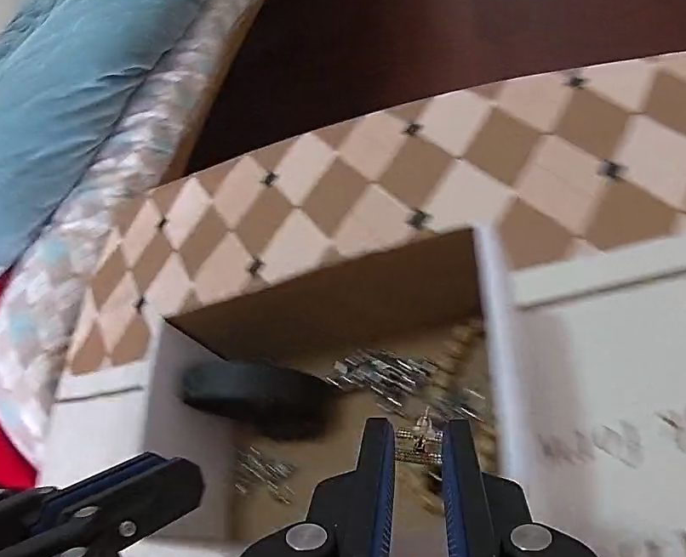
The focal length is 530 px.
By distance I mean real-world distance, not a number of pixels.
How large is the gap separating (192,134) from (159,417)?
54.2 centimetres

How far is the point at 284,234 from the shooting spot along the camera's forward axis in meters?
0.37

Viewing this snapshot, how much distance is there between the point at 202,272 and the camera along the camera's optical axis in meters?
0.40

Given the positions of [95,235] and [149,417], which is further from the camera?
[95,235]

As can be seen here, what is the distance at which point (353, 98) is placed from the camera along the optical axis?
4.021ft

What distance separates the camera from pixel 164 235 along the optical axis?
0.45 metres

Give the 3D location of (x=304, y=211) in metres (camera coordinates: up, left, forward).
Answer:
(0.048, 0.028, 0.374)

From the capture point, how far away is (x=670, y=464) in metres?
0.18

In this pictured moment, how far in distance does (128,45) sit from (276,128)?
0.74 m

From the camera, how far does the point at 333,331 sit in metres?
0.28

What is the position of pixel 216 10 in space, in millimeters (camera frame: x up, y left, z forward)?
(449, 225, 788)

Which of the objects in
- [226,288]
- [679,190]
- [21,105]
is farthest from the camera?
[21,105]

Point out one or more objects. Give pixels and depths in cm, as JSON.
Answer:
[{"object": "box", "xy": [497, 352], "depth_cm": 17.4}]

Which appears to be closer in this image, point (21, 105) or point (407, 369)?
point (407, 369)

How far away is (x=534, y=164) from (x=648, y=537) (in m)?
0.22

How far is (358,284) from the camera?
0.800ft

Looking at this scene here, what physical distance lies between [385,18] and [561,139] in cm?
127.4

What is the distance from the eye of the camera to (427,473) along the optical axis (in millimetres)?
227
